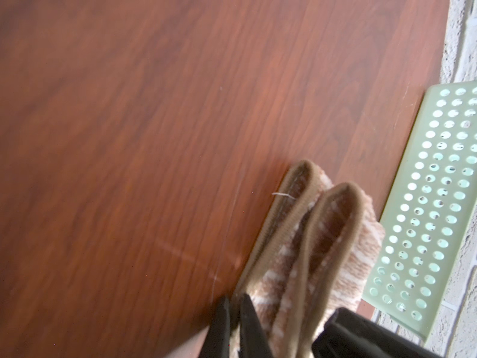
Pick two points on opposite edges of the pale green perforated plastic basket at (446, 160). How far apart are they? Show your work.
True size ≈ 30.2 cm
Edges: (391, 316), (474, 80)
Size in the image = √((474 - 391)² + (316 - 80)²) = 250 px
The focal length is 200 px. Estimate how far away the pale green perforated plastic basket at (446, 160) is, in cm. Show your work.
Depth = focal length · true size / size in the image = 200 · 30.2 / 250 = 24.2 cm
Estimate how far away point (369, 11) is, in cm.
12.8
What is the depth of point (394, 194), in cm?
28.3
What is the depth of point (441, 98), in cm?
27.5
